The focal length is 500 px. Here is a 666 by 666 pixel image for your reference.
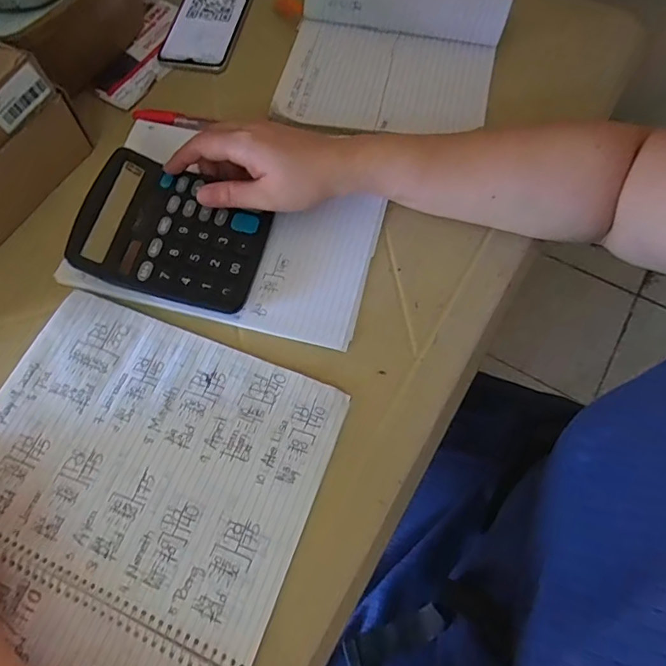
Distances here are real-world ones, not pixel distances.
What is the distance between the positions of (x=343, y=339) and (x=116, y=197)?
0.22 metres

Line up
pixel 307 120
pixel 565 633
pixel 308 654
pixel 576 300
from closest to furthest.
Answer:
pixel 565 633 < pixel 308 654 < pixel 307 120 < pixel 576 300

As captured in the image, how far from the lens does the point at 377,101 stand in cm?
46.3

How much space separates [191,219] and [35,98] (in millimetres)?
158

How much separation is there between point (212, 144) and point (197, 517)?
0.906 feet

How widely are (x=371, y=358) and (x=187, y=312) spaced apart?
15.1 cm

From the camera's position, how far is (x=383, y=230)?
1.373 feet

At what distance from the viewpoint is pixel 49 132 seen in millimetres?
402

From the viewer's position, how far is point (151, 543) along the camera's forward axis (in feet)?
1.08

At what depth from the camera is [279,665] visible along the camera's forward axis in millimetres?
308

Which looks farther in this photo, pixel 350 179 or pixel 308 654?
pixel 350 179

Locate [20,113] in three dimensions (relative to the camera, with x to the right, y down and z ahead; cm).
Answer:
(-25.2, -17.7, 37.0)

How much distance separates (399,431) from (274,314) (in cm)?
13.0

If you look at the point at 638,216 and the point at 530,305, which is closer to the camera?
the point at 638,216

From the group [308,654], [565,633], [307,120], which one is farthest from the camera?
[307,120]

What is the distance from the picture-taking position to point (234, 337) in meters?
0.39

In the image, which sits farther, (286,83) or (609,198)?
(286,83)

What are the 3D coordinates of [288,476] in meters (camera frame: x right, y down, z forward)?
(-0.032, 0.098, 0.346)

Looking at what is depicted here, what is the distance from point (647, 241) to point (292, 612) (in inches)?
13.72

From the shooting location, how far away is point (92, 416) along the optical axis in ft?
1.18

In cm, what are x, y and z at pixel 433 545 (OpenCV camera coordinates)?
(9.0, 19.3, 47.4)

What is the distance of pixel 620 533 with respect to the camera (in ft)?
0.89

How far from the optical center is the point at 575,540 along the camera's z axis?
294 millimetres
